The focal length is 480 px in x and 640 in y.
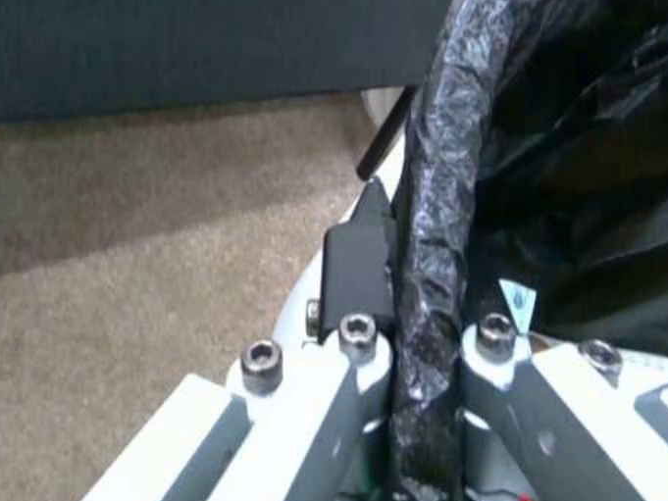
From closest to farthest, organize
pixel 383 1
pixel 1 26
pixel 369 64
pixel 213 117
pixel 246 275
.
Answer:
pixel 1 26 < pixel 383 1 < pixel 369 64 < pixel 246 275 < pixel 213 117

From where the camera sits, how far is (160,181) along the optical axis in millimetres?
602

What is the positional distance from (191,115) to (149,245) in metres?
0.180

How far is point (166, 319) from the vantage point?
53.4 centimetres

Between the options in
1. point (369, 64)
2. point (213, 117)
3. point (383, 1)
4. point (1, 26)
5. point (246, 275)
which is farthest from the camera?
point (213, 117)

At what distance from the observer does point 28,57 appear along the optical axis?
11.96 inches

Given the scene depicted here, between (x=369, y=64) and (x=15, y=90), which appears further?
(x=369, y=64)

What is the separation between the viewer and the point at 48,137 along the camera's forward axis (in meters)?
0.548

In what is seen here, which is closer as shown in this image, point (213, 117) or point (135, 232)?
point (135, 232)

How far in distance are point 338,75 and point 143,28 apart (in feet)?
0.711

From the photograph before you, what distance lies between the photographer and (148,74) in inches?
14.32

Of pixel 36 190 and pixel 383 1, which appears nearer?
pixel 383 1

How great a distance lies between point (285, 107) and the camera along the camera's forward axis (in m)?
0.775

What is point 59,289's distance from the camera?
490 mm

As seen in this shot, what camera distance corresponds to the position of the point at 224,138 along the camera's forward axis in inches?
26.88

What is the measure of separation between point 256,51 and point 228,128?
29.6cm

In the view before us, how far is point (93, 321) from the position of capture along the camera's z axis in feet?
1.624

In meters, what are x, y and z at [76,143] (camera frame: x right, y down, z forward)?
(-0.301, -0.094, 0.563)

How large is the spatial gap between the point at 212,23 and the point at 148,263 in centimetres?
26.2

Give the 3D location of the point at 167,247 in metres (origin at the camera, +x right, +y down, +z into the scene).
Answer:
(-0.196, -0.004, 0.570)

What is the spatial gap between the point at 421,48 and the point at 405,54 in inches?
0.97

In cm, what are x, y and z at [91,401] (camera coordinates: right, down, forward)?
(-22.8, 10.6, 46.4)

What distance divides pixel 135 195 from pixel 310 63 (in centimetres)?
25.8
